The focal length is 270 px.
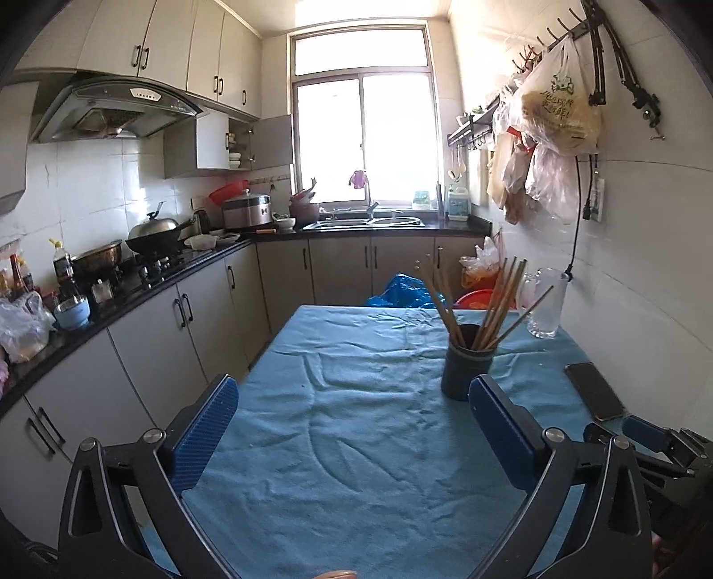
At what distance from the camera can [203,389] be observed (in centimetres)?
112.2

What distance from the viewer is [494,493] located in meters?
0.232

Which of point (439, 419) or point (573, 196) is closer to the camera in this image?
point (439, 419)

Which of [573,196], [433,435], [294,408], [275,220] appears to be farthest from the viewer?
[275,220]

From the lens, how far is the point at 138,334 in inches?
29.24

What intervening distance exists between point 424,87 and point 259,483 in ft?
8.025

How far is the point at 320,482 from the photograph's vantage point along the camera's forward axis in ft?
0.900

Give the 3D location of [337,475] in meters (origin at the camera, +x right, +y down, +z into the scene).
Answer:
(-0.021, 0.219, 0.284)

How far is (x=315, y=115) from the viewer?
6.121 feet

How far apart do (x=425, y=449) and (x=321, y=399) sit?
7.15 inches

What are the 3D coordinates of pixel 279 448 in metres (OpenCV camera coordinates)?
(-0.101, 0.205, 0.321)

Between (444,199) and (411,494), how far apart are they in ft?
6.331

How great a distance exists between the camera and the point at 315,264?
5.431 ft

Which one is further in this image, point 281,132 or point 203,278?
point 281,132

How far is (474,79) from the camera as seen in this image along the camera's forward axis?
1.215m

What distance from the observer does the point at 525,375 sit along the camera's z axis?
1.400 feet

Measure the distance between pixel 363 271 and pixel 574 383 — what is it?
1343mm

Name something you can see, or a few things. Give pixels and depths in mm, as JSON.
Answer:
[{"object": "table", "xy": [348, 446], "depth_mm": 329}, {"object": "dark round holder", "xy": [468, 368], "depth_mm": 366}]
